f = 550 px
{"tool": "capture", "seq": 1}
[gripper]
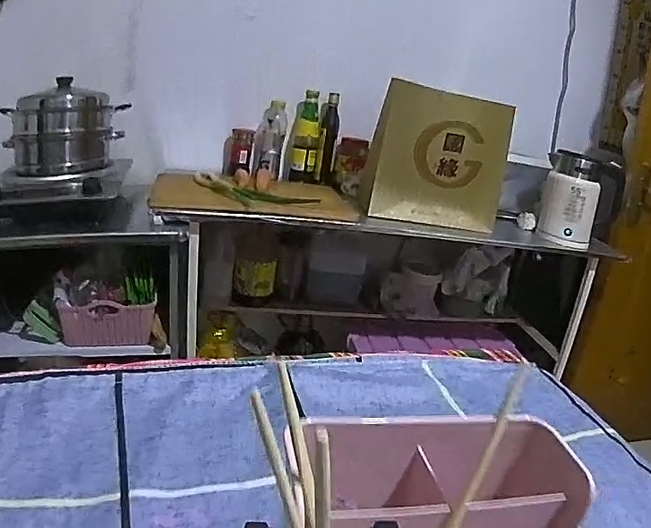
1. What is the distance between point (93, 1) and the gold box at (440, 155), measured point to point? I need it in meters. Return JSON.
{"estimate_m": 1.01}
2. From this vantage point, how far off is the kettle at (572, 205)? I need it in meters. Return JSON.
{"estimate_m": 1.27}
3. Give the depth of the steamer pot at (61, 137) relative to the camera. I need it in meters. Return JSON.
{"estimate_m": 1.10}
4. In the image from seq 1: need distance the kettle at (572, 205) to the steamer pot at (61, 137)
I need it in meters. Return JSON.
{"estimate_m": 1.19}
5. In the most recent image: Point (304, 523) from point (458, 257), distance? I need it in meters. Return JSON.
{"estimate_m": 1.45}
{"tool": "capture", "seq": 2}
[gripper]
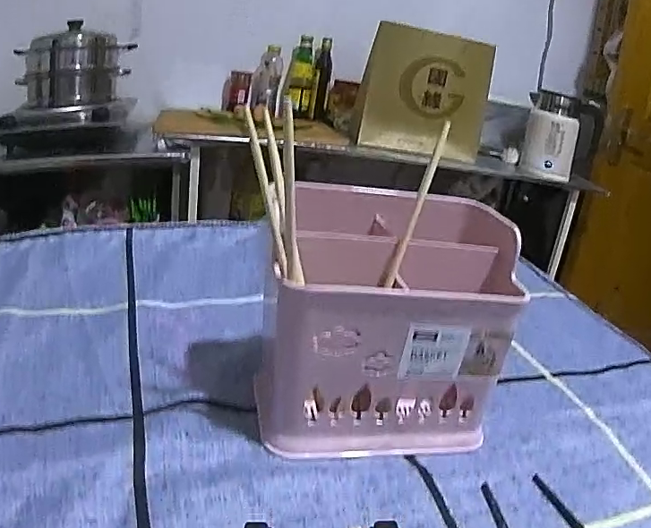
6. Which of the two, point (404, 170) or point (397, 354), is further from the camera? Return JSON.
{"estimate": "point (404, 170)"}
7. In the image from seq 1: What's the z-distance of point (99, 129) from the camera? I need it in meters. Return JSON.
{"estimate_m": 1.16}
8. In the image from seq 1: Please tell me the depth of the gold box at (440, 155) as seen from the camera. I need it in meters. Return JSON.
{"estimate_m": 1.17}
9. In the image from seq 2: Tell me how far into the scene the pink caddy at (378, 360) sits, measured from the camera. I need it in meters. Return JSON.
{"estimate_m": 0.30}
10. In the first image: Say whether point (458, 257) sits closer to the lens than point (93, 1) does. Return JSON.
{"estimate": false}
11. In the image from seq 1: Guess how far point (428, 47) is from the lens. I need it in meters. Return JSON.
{"estimate_m": 1.53}
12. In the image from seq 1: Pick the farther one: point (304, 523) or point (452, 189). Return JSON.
{"estimate": "point (452, 189)"}
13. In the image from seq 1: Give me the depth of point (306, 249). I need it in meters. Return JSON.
{"estimate_m": 1.53}
